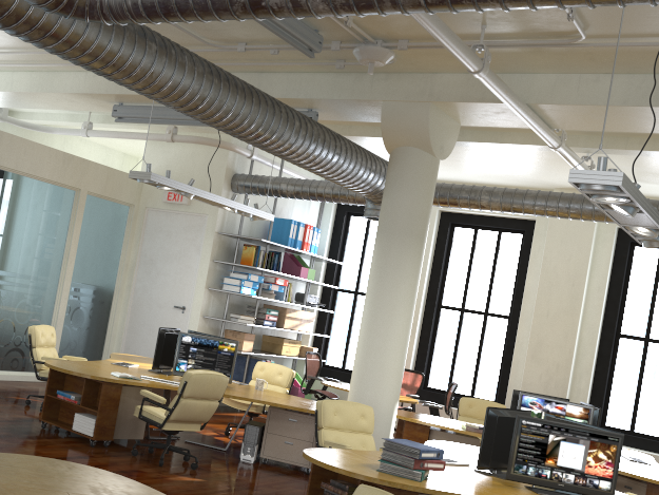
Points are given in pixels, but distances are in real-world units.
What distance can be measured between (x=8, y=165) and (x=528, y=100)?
22.1 feet

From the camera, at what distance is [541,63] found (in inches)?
377

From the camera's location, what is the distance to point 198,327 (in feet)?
48.4

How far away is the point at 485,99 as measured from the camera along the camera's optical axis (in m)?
10.1

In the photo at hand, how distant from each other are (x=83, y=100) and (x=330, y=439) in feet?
20.7

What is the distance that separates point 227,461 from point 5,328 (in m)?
4.48

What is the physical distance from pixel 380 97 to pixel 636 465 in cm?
513

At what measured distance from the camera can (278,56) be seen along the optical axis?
10345 millimetres

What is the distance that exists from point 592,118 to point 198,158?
6691 millimetres

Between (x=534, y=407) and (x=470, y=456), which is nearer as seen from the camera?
(x=470, y=456)

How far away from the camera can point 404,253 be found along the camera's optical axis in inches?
414

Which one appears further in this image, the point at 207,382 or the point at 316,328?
the point at 316,328

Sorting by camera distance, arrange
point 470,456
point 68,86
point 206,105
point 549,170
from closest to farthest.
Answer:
point 206,105
point 470,456
point 68,86
point 549,170

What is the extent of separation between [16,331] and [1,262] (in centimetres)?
114

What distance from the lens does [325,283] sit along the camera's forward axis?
18253mm

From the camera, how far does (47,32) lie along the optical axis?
633cm

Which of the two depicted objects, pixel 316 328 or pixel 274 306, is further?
pixel 316 328

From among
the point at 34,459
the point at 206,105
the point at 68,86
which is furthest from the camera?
the point at 68,86

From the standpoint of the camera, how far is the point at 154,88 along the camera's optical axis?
7.63m

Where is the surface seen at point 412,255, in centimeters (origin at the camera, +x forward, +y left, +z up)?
(1056, -84, -9)

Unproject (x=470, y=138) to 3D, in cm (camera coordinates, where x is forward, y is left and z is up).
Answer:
(1291, -172, 139)

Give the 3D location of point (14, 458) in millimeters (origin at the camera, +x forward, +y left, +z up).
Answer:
(4653, 1598, -1108)

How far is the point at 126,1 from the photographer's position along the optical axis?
5666 millimetres
